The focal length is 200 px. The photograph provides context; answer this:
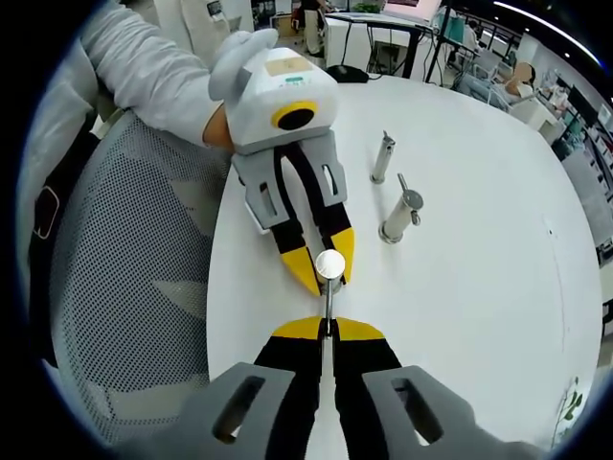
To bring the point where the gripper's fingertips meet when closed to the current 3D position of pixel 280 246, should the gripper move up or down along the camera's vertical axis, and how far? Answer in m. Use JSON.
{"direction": "up", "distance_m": 0.051}

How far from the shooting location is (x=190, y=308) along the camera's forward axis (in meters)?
0.186

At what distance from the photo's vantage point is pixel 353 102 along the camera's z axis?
32.3cm

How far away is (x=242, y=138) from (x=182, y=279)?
17.2cm

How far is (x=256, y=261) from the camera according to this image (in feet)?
0.642

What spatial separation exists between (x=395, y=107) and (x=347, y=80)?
0.135 m

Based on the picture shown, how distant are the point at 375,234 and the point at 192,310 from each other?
22.4 centimetres

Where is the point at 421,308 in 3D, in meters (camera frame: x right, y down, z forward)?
(0.102, 0.075, 0.172)

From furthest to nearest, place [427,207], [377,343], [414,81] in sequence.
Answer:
[414,81] → [427,207] → [377,343]

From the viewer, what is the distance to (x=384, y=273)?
0.189m

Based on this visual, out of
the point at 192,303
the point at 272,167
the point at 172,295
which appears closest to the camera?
the point at 272,167

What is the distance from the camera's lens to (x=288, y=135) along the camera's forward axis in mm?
124

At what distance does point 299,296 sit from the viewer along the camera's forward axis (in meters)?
0.181

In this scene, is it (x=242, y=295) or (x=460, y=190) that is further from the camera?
(x=460, y=190)

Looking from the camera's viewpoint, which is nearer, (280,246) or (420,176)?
(280,246)

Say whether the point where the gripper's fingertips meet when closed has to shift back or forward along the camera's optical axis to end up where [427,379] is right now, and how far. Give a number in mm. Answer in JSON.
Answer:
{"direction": "back", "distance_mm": 81}

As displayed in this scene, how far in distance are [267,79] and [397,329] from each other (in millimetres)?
212

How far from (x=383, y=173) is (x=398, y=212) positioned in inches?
3.12

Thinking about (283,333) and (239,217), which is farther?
(239,217)

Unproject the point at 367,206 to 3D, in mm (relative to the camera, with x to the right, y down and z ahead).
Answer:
(54, -28, 222)

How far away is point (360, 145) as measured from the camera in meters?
0.267

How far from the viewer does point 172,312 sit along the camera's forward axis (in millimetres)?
164

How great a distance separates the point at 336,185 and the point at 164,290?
0.203 meters

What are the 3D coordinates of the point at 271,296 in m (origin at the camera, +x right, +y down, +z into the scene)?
(-0.044, 0.061, 0.181)

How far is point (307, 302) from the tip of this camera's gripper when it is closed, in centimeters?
5.5

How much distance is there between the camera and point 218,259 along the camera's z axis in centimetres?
19.7

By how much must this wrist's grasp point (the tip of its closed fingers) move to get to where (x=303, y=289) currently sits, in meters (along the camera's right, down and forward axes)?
(-0.018, -0.008, 0.059)
